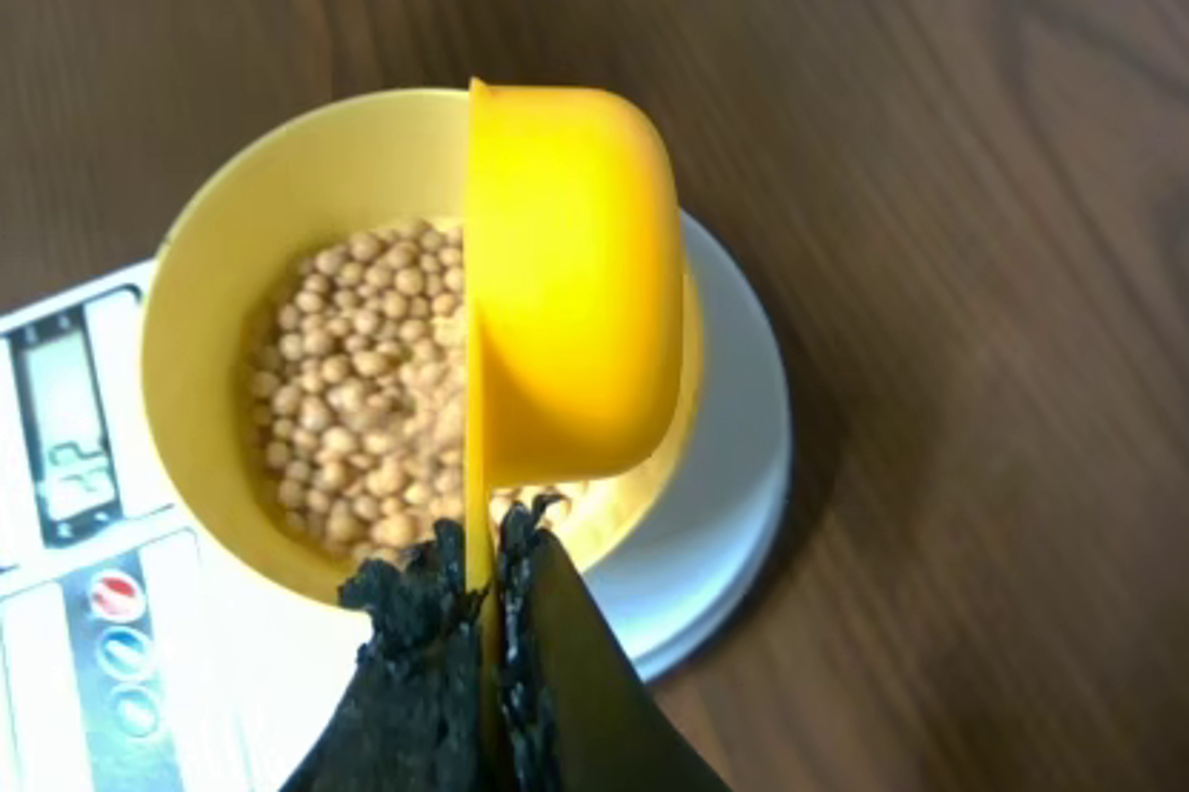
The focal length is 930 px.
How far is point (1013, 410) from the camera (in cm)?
26.9
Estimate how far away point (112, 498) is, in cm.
24.5
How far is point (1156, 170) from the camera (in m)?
0.302
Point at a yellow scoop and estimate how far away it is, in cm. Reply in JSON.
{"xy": [573, 255], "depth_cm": 12.0}
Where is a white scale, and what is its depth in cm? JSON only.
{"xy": [167, 670], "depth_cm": 22.6}
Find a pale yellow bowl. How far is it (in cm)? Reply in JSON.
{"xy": [358, 167], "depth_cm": 23.0}
